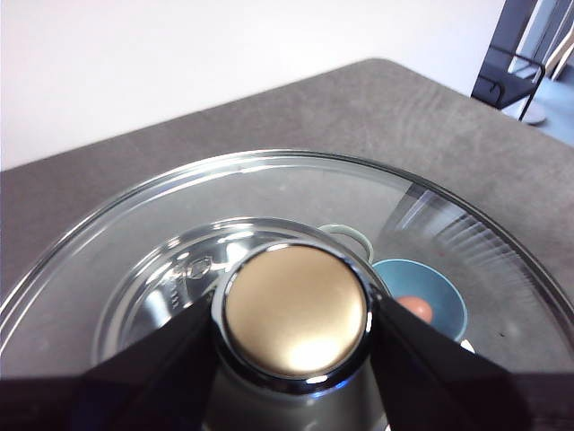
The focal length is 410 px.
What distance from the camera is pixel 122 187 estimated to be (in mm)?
629

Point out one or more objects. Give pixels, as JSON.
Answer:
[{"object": "glass lid", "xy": [135, 260]}]

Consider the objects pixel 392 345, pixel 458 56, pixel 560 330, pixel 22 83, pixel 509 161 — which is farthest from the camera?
pixel 458 56

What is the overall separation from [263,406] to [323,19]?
915mm

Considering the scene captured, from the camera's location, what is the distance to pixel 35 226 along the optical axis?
1.844ft

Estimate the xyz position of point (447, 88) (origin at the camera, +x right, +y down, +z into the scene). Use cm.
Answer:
(35.9, -29.7, 95.2)

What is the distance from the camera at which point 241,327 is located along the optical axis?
0.097m

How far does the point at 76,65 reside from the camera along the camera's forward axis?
2.048ft

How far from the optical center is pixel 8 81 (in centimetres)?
57.7

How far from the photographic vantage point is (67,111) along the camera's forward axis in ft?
2.154

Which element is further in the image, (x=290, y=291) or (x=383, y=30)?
(x=383, y=30)

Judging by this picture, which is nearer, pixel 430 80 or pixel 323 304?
pixel 323 304

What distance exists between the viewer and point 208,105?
2.701 feet

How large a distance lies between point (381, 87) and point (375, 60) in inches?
5.94

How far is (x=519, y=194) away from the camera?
68.1 cm

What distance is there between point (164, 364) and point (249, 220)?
11.0 centimetres

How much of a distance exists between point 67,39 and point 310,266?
25.56 inches

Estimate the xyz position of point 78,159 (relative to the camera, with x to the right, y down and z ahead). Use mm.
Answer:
(-355, -94, 674)
